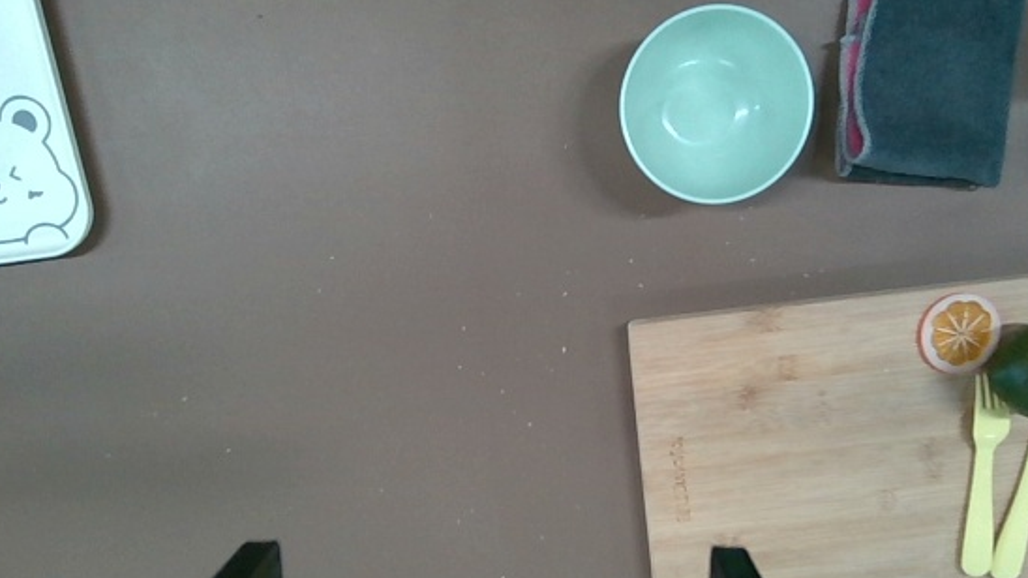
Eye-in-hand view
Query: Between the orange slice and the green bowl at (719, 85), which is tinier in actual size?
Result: orange slice
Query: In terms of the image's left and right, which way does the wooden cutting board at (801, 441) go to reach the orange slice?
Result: right
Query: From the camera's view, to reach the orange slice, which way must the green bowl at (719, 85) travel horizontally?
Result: right
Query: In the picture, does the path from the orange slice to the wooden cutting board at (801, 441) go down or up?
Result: down
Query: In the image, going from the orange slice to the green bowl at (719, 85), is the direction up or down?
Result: up
